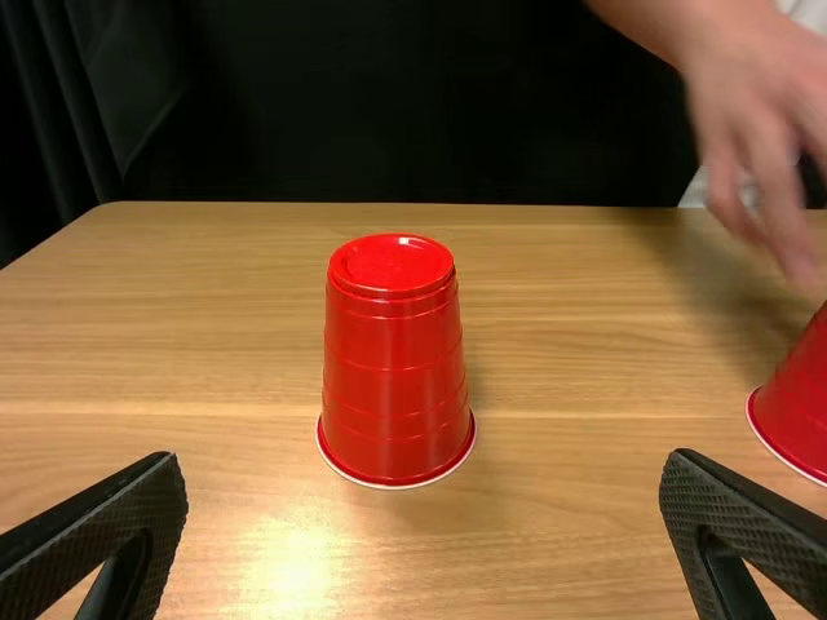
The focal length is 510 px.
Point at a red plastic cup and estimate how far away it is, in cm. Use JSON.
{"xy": [397, 429], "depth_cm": 26.5}
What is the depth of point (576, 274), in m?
0.473
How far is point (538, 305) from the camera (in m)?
0.426
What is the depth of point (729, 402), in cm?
32.8
